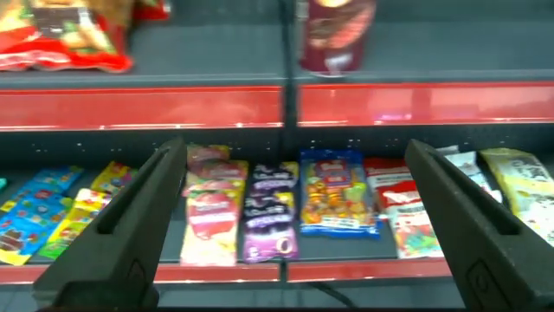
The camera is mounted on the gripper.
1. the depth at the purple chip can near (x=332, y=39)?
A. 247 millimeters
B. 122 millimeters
A
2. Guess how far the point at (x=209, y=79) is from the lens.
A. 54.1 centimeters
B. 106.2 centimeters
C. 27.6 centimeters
C
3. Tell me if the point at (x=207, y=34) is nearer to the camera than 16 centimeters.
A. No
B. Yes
A
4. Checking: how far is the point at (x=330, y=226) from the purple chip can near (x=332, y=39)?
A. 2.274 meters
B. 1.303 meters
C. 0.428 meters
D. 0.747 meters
C
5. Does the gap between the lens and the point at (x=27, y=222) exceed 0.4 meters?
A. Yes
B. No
A
